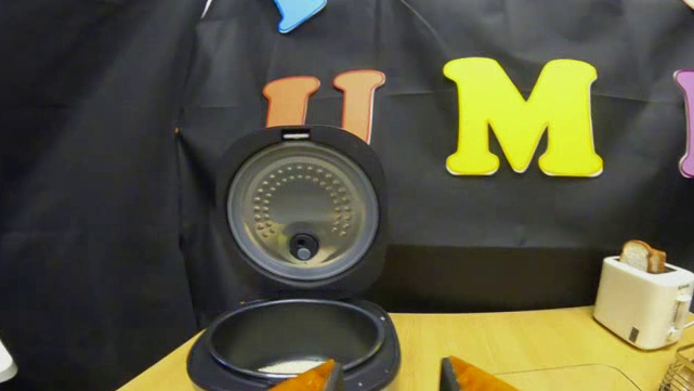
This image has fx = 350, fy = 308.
**In three-dimensional space, how far apart are the open-lidded rice cooker at (295, 362) and the point at (630, 74) (millimeters)? Return JSON.**
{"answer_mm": 882}

**What's the depth to the open-lidded rice cooker at (295, 362) (millimeters)? Return JSON.**
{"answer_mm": 406}

**How distant is the point at (236, 331) from the point at (628, 158) (millimeters)? Return JSON.**
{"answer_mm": 774}

**Does the point at (192, 20) fall at a range of less than 600 mm from the camera? Return JSON.**
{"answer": false}

**Can you tell if the point at (417, 12) is closer to the camera than the point at (630, 74)? Return JSON.**
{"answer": false}

**Range to the point at (628, 158) (millimeters)? Return JSON.**
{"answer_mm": 529}

**The point at (557, 187) and the point at (249, 60): which of them is farther from the lens? Return JSON.**
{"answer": "point at (249, 60)"}

